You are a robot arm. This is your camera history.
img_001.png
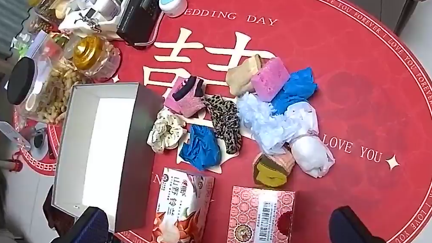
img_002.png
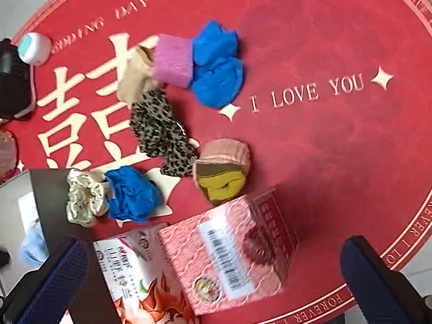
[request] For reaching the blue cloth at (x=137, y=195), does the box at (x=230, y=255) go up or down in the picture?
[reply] up
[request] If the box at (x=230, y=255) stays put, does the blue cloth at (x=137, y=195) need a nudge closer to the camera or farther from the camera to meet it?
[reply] closer
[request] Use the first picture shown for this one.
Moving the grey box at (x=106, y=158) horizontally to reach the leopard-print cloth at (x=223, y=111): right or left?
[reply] right
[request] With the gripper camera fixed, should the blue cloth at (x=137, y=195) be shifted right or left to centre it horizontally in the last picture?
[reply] right
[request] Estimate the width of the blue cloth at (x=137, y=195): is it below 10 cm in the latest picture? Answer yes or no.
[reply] Yes.
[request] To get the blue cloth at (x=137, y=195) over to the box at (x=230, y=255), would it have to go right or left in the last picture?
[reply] right
